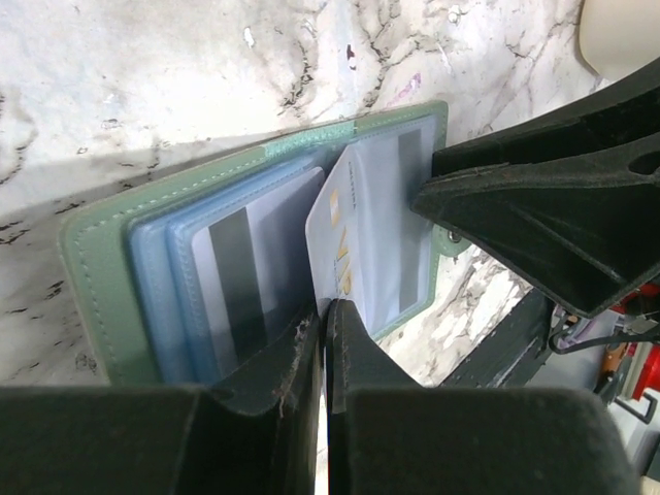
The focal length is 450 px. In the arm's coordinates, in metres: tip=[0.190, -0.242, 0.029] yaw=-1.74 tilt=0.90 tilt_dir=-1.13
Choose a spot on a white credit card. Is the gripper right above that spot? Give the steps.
White credit card: at (353, 237)
Going straight down, the gripper lands at: (291, 290)
Error right in the picture ≈ 0.022 m
Error up in the picture ≈ 0.017 m
Picture right, in the arm's axes = (cos(yaw), sin(yaw)) = (cos(-1.74), sin(-1.74)) = (-0.168, -0.986)
Picture up, in the arm's axes = (-sin(yaw), cos(yaw)) = (0.986, -0.168)
Move = error right × picture right + error up × picture up = 0.022 × (-0.168, -0.986) + 0.017 × (0.986, -0.168) = (0.013, -0.025) m
Target = tip + move = (0.190, -0.242) + (0.013, -0.025) = (0.203, -0.267) m
Length of the move = √(0.013² + (-0.025)²) = 0.028 m
Lined up (within 0.02 m)? 0.028 ≥ 0.02, so no
